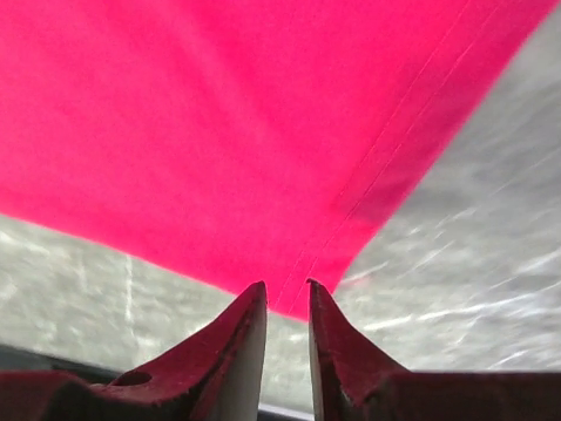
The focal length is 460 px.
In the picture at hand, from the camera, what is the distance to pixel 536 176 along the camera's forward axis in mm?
151

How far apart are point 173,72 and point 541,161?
11.9 centimetres

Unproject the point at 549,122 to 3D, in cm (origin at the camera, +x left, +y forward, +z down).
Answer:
(-8.1, 13.5, -2.7)

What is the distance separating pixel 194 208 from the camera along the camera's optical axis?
0.183 metres

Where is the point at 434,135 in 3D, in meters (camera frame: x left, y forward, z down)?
(-0.049, 0.144, -0.024)

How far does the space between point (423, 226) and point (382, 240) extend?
1.8 cm

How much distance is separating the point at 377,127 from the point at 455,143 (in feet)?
0.085

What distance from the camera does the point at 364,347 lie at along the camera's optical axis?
0.090 meters

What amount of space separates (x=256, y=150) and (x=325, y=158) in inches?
0.93

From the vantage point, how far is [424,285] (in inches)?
8.00

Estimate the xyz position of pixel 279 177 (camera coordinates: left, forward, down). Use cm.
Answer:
(0.0, 16.6, -1.2)

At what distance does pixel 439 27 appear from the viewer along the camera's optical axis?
0.120 meters

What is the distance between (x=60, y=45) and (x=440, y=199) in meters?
0.132

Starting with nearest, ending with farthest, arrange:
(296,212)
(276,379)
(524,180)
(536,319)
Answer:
(524,180), (296,212), (536,319), (276,379)

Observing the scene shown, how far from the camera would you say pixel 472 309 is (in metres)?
0.213

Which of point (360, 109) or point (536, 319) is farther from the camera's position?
point (536, 319)

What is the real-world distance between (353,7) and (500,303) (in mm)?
154

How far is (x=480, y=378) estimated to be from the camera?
32mm

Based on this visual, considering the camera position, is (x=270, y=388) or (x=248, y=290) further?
(x=270, y=388)

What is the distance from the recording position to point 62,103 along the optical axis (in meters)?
0.154

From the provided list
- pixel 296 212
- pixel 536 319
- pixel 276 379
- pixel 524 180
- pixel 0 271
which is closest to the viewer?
pixel 524 180

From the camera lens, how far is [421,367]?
0.265 meters

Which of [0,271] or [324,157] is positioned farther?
[0,271]
